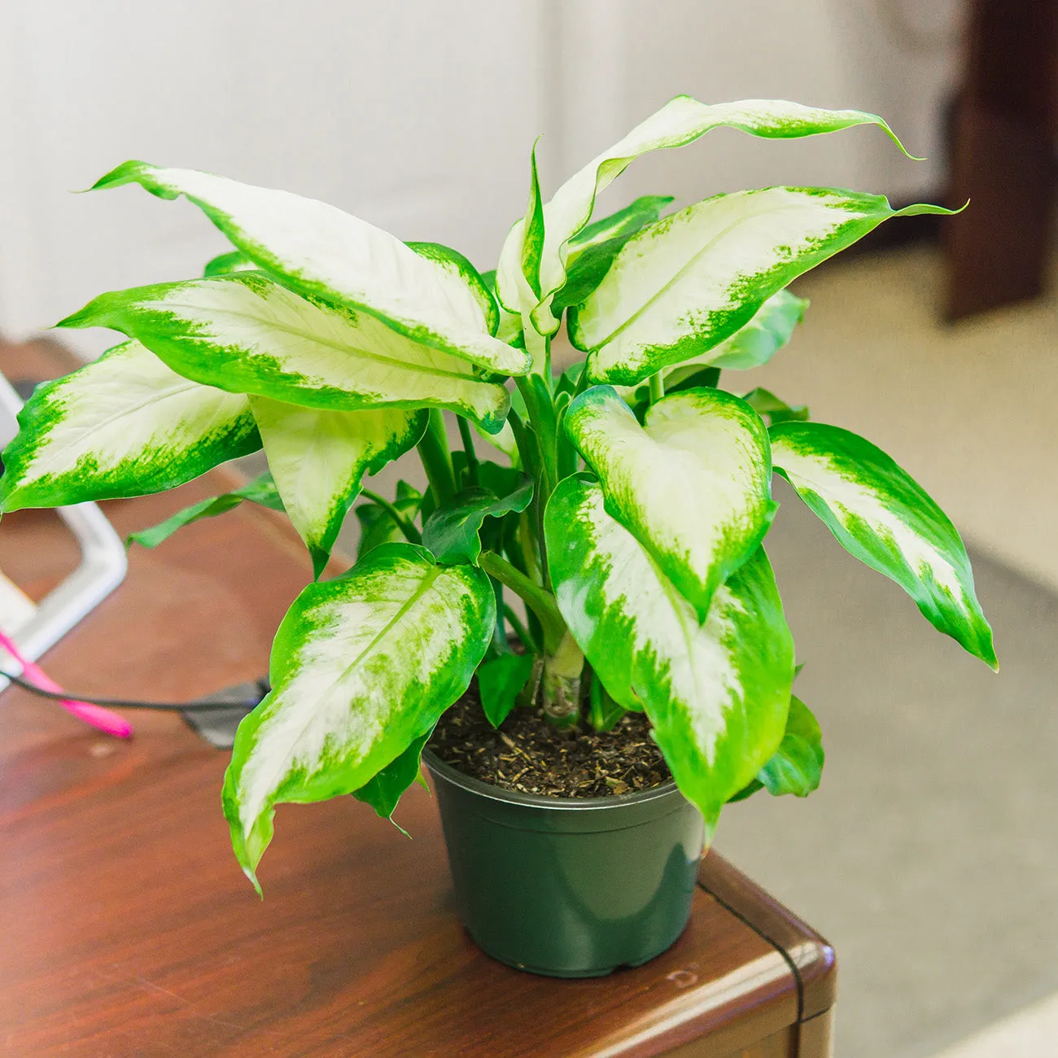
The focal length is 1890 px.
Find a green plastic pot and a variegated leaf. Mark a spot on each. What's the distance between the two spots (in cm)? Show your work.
Green plastic pot: at (570, 872), depth ≈ 108.1 cm
Variegated leaf: at (291, 348), depth ≈ 96.6 cm
Gap across the image ≈ 32.2 cm
Depth gap = 108.1 − 96.6 = 11.5 cm
Straight-line distance = √(gap across the image² + depth gap²) = √(32.2² + 11.5²) = 34.2 cm
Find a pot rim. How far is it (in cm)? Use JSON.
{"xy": [543, 797], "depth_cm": 105.5}
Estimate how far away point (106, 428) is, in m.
1.010
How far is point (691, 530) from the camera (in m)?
0.883
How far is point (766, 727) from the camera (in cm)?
88.9
